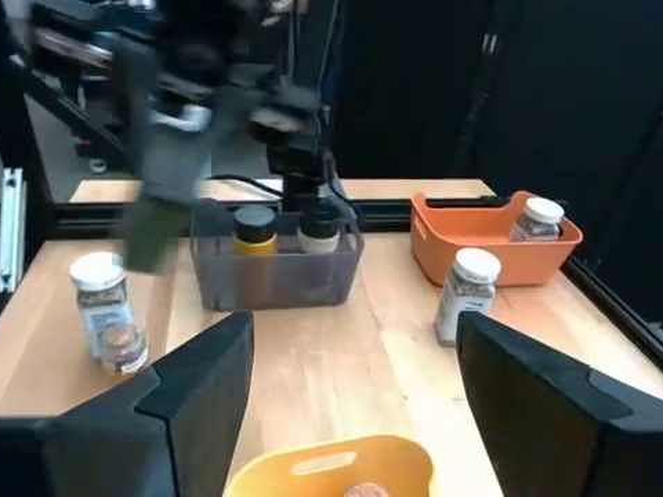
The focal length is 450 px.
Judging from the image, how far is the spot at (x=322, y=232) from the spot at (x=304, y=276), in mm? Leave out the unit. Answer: 56
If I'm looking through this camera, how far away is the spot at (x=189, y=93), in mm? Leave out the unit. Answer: 277
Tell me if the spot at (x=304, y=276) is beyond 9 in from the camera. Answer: Yes
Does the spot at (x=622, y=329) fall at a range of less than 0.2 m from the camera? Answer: No
